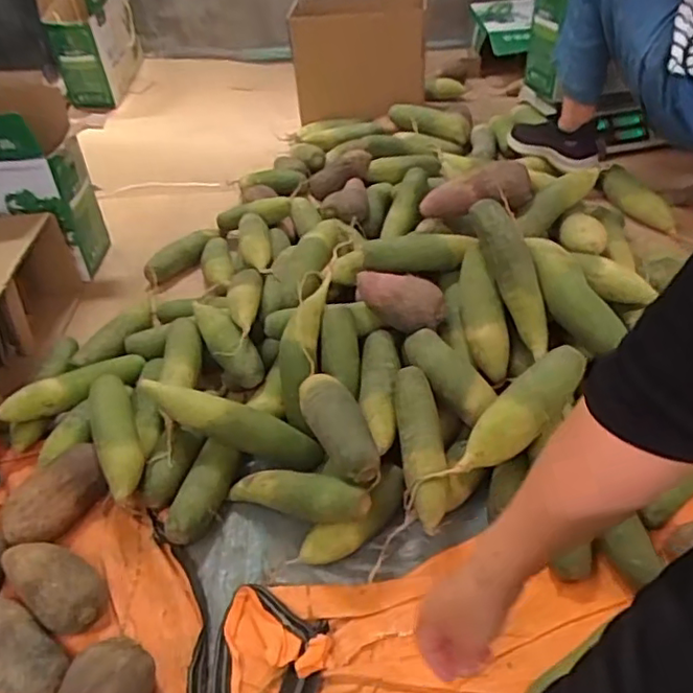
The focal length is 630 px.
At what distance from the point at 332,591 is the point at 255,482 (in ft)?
0.538

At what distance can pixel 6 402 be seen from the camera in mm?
871

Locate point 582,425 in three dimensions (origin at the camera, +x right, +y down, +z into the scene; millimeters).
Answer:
(152, 51, 405)

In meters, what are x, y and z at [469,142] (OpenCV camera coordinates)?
(0.307, -0.508, 1.570)

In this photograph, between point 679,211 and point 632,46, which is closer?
point 632,46

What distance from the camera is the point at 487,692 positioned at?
0.632 m

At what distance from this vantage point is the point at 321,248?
103.1cm

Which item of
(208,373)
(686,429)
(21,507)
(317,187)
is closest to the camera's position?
(686,429)

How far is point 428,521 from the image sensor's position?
70.9 centimetres

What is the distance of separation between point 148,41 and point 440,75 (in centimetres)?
111.5

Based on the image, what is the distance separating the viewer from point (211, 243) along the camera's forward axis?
1259 mm

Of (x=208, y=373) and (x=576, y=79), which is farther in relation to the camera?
(x=576, y=79)

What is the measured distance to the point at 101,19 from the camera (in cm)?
191.7

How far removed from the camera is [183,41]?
2254 millimetres

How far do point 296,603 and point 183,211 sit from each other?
1074 millimetres

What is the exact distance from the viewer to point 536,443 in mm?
757

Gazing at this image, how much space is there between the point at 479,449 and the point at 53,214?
85.5cm

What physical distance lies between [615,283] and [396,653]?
53.4cm

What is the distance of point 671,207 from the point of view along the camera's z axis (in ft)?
4.262

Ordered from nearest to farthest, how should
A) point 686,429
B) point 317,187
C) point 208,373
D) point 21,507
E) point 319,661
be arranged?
point 686,429
point 319,661
point 21,507
point 208,373
point 317,187

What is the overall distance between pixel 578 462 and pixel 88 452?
655 millimetres

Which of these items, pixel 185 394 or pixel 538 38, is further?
pixel 538 38

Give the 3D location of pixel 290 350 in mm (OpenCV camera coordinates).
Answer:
(-77, 6, 855)
